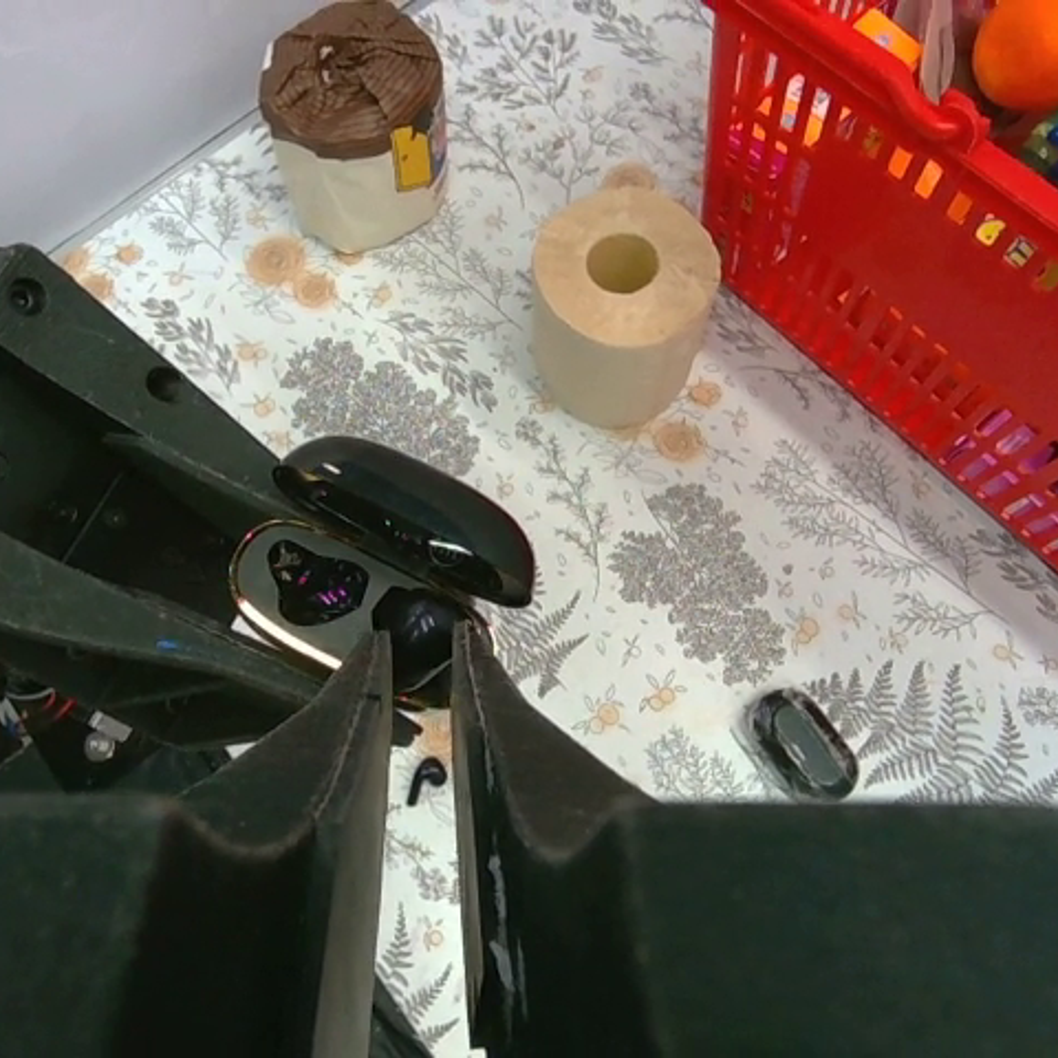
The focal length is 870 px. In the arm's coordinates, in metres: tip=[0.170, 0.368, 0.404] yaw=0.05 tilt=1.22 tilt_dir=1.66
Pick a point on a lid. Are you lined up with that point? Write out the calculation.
Lid: pixel (369, 494)
Where the gripper would land if lowered straight down: (510, 792)
Gap right in the image ≈ -0.009 m
Gap up in the image ≈ 0.026 m
Image right, in the arm's axes = (cos(yaw), sin(yaw)) = (cos(0.05), sin(0.05)) = (0.999, 0.050)
Image up, in the arm's axes = (-sin(yaw), cos(yaw)) = (-0.050, 0.999)
Move = gap right × image right + gap up × image up = -0.009 × (0.999, 0.050) + 0.026 × (-0.050, 0.999) = (-0.010, 0.026) m
Goal = tip + move = (0.170, 0.368) + (-0.010, 0.026) = (0.160, 0.394) m
Distance to move = √((-0.010)² + 0.026²) = 0.028 m
Lined up (within 0.02 m)? 0.028 ≥ 0.02, so no
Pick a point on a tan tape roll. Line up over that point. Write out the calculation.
Tan tape roll: pixel (622, 263)
Where the gripper would land if lowered straight down: (510, 792)
Gap right in the image ≈ 0.078 m
Gap up in the image ≈ 0.288 m
Image right, in the arm's axes = (cos(yaw), sin(yaw)) = (cos(0.05), sin(0.05)) = (0.999, 0.050)
Image up, in the arm's axes = (-sin(yaw), cos(yaw)) = (-0.050, 0.999)
Move = gap right × image right + gap up × image up = 0.078 × (0.999, 0.050) + 0.288 × (-0.050, 0.999) = (0.064, 0.292) m
Goal = tip + move = (0.170, 0.368) + (0.064, 0.292) = (0.234, 0.660) m
Distance to move = √(0.064² + 0.292²) = 0.299 m
Already lined up (within 0.02 m)? 0.299 ≥ 0.02, so no
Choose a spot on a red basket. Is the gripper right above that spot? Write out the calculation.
Red basket: pixel (951, 287)
Where the gripper would land if lowered straight down: (510, 792)
Gap right in the image ≈ 0.224 m
Gap up in the image ≈ 0.221 m
Image right, in the arm's axes = (cos(yaw), sin(yaw)) = (cos(0.05), sin(0.05)) = (0.999, 0.050)
Image up, in the arm's axes = (-sin(yaw), cos(yaw)) = (-0.050, 0.999)
Move = gap right × image right + gap up × image up = 0.224 × (0.999, 0.050) + 0.221 × (-0.050, 0.999) = (0.213, 0.232) m
Goal = tip + move = (0.170, 0.368) + (0.213, 0.232) = (0.383, 0.600) m
Distance to move = √(0.213² + 0.232²) = 0.315 m
Lined up (within 0.02 m)? 0.315 ≥ 0.02, so no
